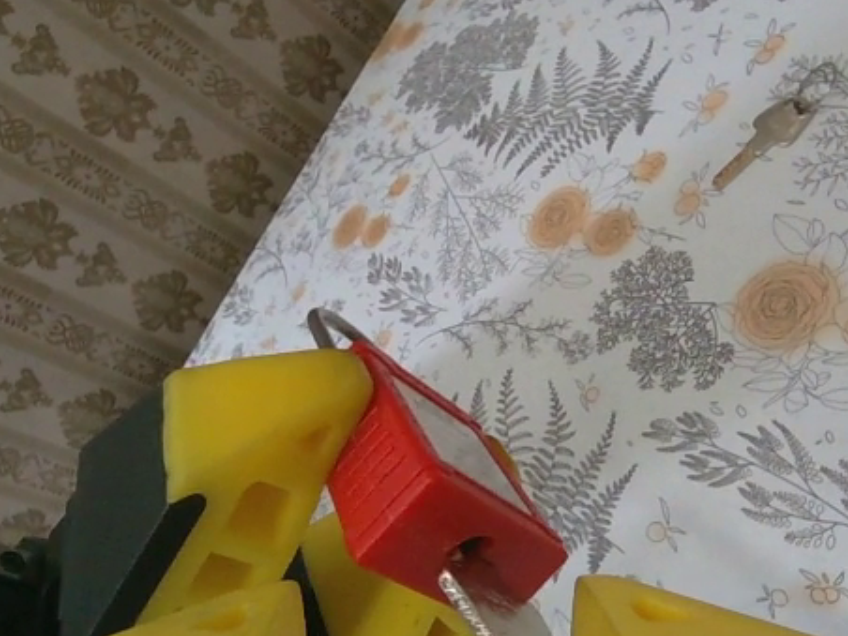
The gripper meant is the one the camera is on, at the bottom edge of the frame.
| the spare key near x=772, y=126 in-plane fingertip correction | right by 157 millimetres, up by 17 millimetres |
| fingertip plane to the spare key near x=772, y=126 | 270 millimetres |
